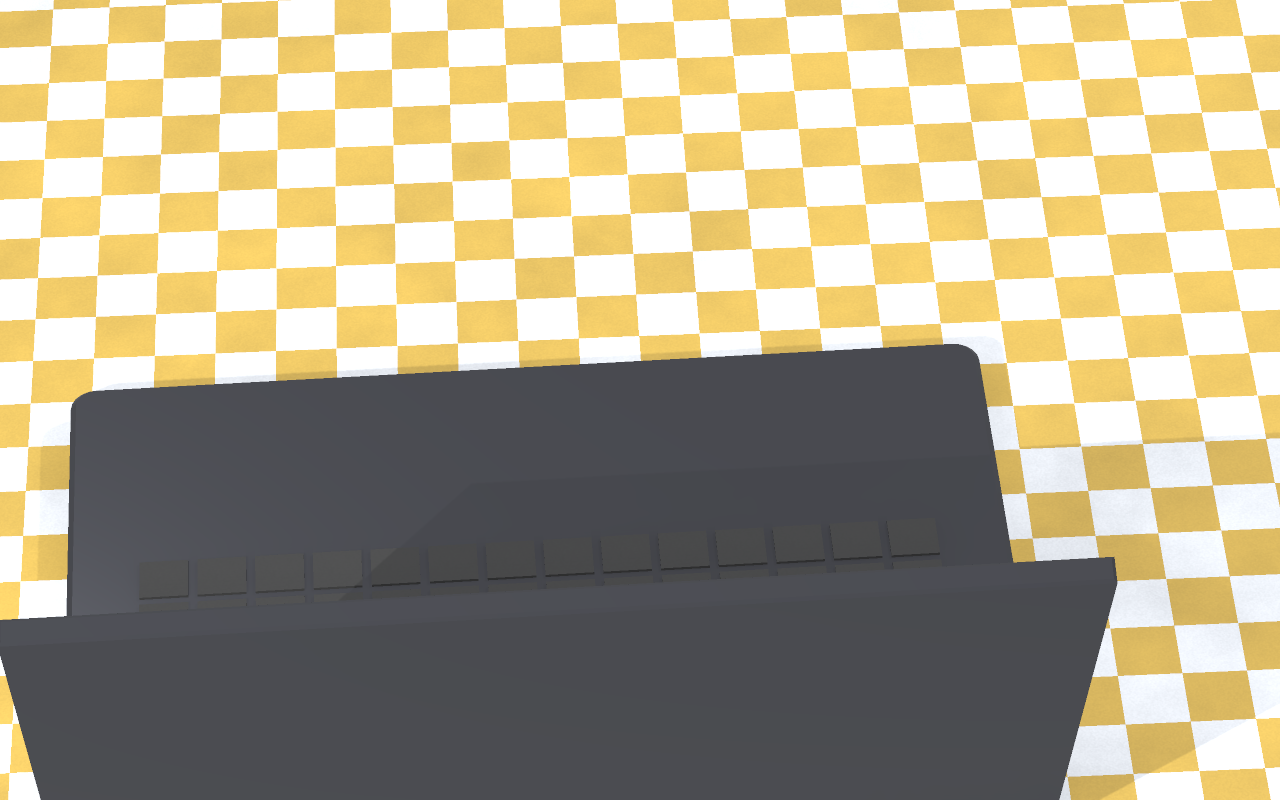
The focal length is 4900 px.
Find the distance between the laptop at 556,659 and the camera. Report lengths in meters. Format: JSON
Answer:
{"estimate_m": 1.39}
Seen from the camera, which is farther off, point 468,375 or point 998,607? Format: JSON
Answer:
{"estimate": "point 468,375"}
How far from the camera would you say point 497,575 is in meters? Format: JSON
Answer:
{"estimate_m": 1.61}
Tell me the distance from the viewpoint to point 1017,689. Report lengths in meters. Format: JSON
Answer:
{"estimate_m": 1.44}
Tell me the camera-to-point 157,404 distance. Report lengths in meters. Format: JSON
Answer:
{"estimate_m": 1.67}
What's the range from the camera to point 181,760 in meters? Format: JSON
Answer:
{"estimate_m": 1.44}
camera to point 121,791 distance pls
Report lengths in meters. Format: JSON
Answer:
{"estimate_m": 1.46}
